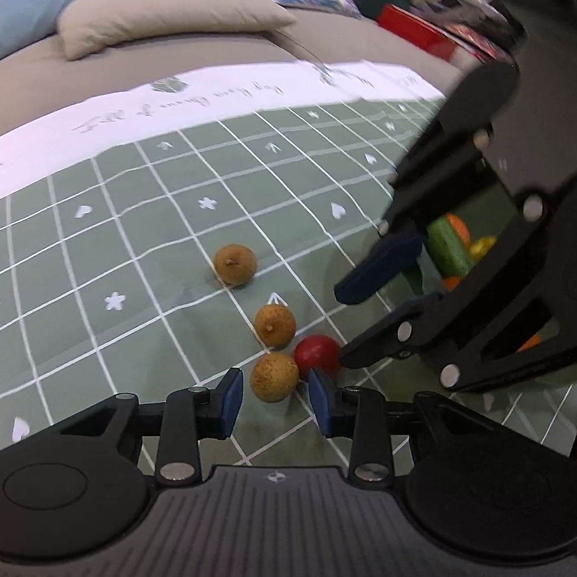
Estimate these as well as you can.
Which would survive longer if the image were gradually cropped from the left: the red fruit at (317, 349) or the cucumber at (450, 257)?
the cucumber
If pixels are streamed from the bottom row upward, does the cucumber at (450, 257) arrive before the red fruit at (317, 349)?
no
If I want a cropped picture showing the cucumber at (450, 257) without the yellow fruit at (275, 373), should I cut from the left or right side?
left
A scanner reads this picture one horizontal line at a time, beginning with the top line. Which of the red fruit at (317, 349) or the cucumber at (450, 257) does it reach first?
the cucumber
